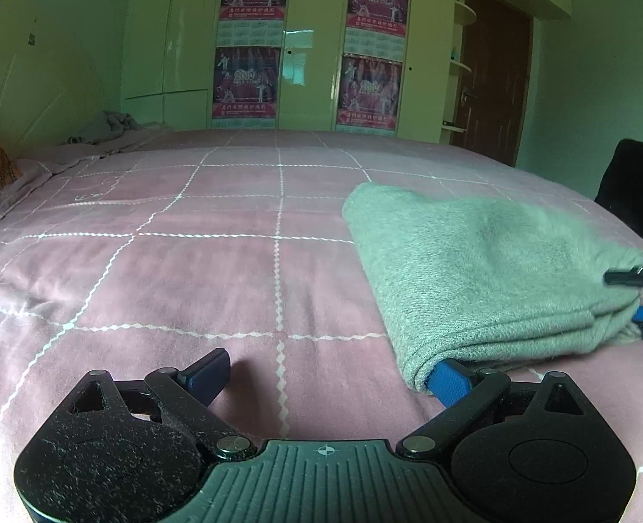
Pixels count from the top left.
camera range to the surface at column 420, row 178 ... 2 feet
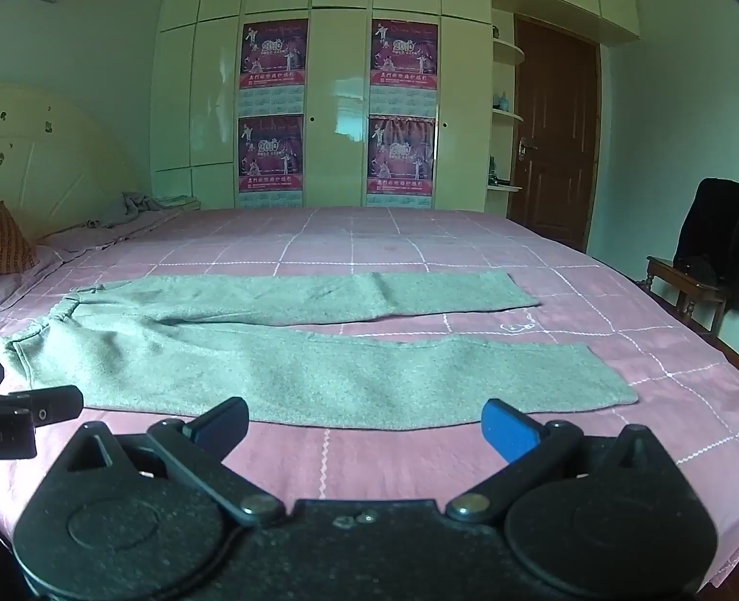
camera range to the surface at column 271, row 100 ... 6 feet
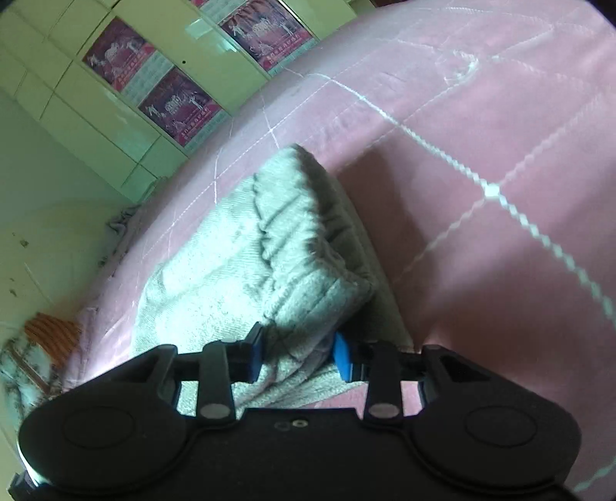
camera range to the surface at column 105, row 169 ... 6 feet
